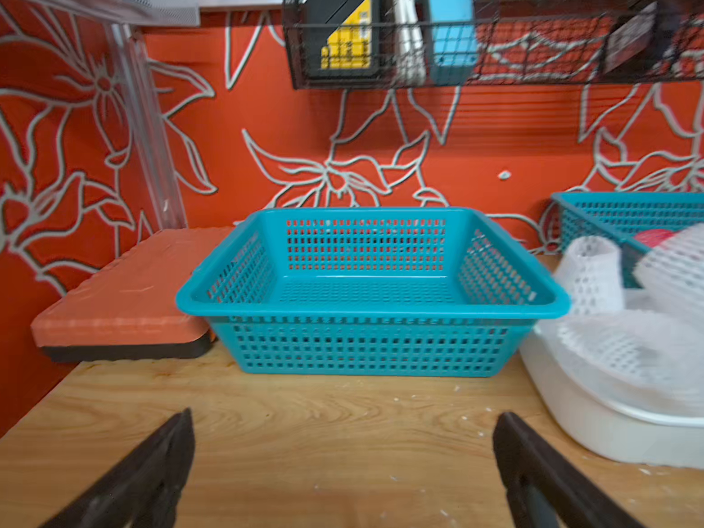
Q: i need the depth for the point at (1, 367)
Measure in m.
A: 0.302
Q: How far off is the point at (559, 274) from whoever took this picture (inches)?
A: 11.1
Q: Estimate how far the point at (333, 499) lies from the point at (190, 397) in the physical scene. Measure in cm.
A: 17.1
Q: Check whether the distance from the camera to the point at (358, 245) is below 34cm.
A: nope
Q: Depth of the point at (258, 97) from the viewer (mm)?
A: 471
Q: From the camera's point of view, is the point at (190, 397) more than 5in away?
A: yep
